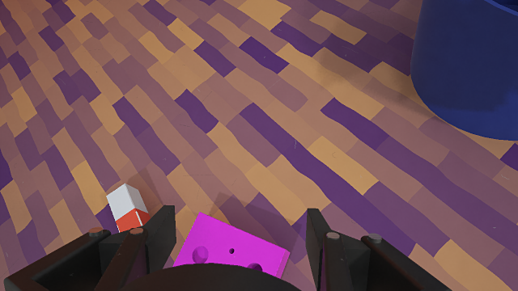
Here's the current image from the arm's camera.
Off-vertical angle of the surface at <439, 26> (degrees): 1 deg
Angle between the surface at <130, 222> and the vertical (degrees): 90 deg
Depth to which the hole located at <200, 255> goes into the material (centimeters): 0.6 cm
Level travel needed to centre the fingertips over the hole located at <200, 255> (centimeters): 7.1 cm
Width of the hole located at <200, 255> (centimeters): 1.5 cm
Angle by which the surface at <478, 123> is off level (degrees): 86 deg
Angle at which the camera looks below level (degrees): 62 deg
